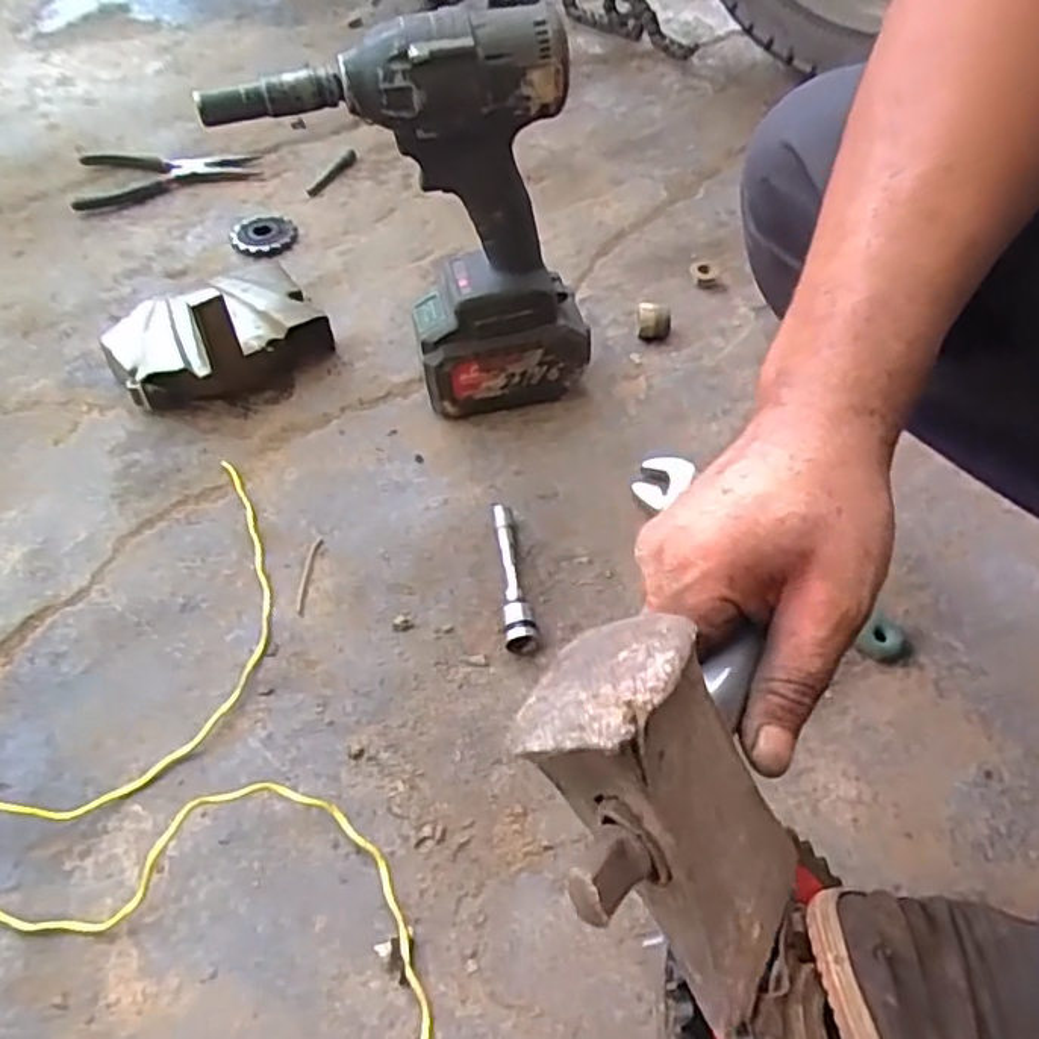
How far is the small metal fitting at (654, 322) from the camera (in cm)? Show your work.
Edges: (654, 302), (654, 343)
Real size across the line of sight ≈ 3.3 cm
Apparent size = 343 - 302 = 41 px
Focal length ≈ 850 px
Depth = focal length * real size / apparent size = 850 * 3.3 / 41 = 68.4 cm
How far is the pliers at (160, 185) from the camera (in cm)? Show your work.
Edges: (79, 160), (258, 160)
Real size across the line of sight ≈ 18.4 cm
Apparent size = 258 - 79 = 179 px
Depth = focal length * real size / apparent size = 850 * 18.4 / 179 = 87.4 cm
